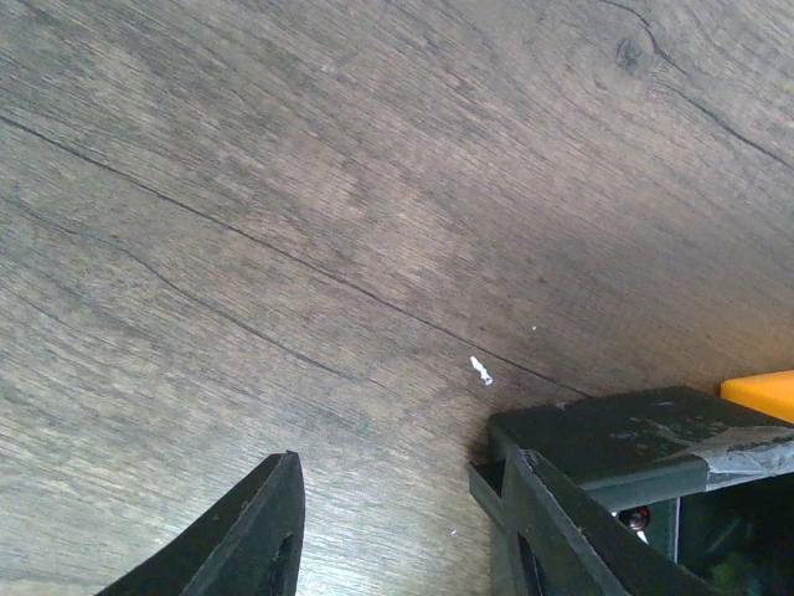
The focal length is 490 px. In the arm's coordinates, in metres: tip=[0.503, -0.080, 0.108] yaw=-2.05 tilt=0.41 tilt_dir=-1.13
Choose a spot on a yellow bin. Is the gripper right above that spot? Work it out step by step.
Yellow bin: pixel (767, 394)
Going straight down, the gripper lands at: (342, 365)
Error right in the picture ≈ 0.183 m
Error up in the picture ≈ -0.021 m
Picture right, in the arm's axes = (cos(yaw), sin(yaw)) = (cos(-2.05), sin(-2.05)) = (-0.461, -0.887)
Picture up, in the arm's axes = (-sin(yaw), cos(yaw)) = (0.887, -0.461)
Move = error right × picture right + error up × picture up = 0.183 × (-0.461, -0.887) + (-0.021) × (0.887, -0.461) = (-0.103, -0.153) m
New position = tip + move = (0.503, -0.080) + (-0.103, -0.153) = (0.400, -0.233) m
Distance to move = √((-0.103)² + (-0.153)²) = 0.184 m
Lined up (within 0.02 m)? 0.184 ≥ 0.02, so no
